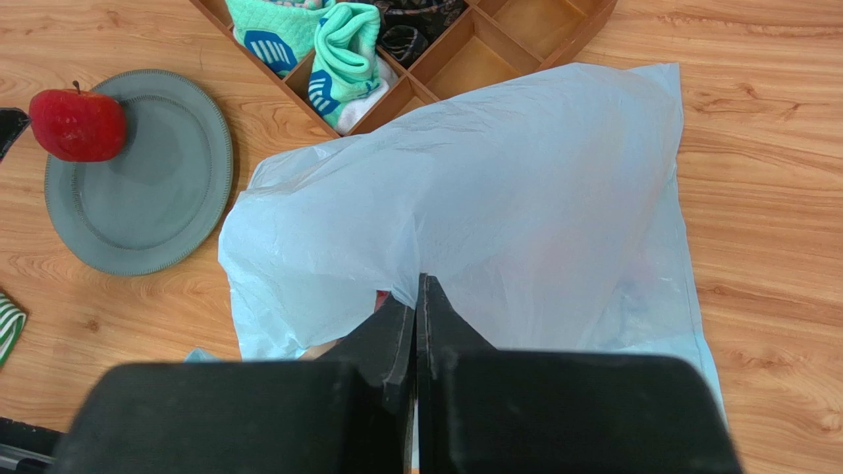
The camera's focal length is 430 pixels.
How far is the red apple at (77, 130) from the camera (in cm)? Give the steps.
True size: about 7.9 cm
Edges: (77, 83), (77, 161)
Size in the image = 161 - 83 = 78 px
Distance = focal length * true size / size in the image = 430 * 7.9 / 78 = 43.6 cm
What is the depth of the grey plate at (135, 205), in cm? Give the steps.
True size: about 22.1 cm
Edges: (85, 262), (199, 88)
Size in the image = sqrt((199 - 85)^2 + (262 - 88)^2) = 208 px
Distance = focal length * true size / size in the image = 430 * 22.1 / 208 = 45.7 cm
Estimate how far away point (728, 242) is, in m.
0.370
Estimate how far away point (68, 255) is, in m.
0.469
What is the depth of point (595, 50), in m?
0.403
